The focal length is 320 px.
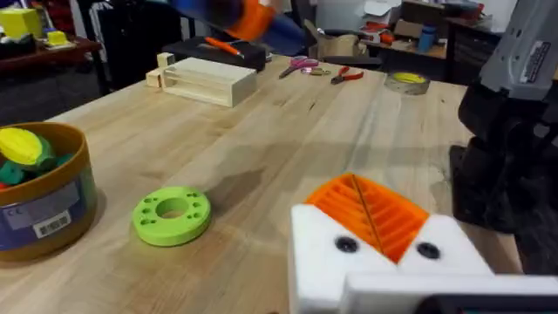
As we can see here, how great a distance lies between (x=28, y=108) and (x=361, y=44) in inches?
101.12

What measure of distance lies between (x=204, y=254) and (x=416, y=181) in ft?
1.077

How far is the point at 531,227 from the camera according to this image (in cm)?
39.9

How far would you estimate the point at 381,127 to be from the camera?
62.9 centimetres

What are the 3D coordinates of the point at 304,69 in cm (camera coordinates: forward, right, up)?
(89.8, 8.0, 25.7)

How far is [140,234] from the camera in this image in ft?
1.141

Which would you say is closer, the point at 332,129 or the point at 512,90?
the point at 512,90

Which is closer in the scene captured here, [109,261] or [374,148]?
[109,261]

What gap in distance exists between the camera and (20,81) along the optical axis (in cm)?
297.5

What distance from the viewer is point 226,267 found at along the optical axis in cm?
33.5

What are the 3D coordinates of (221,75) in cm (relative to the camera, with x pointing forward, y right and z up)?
(68.6, -12.0, 18.3)

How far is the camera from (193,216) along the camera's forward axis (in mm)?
367

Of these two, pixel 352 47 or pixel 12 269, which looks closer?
pixel 12 269

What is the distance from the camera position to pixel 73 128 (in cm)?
36.6

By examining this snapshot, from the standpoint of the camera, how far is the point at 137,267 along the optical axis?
33.0 centimetres

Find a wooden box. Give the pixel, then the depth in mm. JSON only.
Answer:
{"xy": [207, 80], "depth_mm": 682}

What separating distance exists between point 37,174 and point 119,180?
128mm

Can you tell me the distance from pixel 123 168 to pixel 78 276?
0.188 meters
